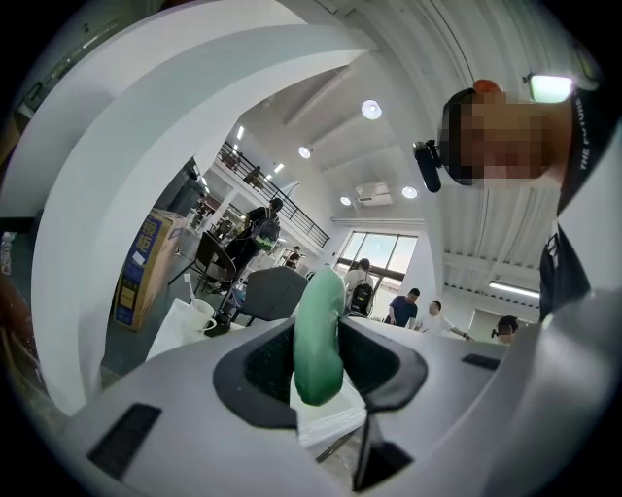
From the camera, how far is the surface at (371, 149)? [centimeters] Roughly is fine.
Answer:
Approximately 433 cm.
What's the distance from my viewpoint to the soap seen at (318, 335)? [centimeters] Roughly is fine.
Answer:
Approximately 8 cm.
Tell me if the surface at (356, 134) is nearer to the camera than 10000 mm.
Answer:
Yes.
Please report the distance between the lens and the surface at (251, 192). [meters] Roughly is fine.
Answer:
Approximately 5.21 m.
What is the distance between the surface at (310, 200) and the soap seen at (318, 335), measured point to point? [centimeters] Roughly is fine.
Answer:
Approximately 718 cm.
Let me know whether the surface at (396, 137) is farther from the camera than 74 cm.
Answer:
Yes.
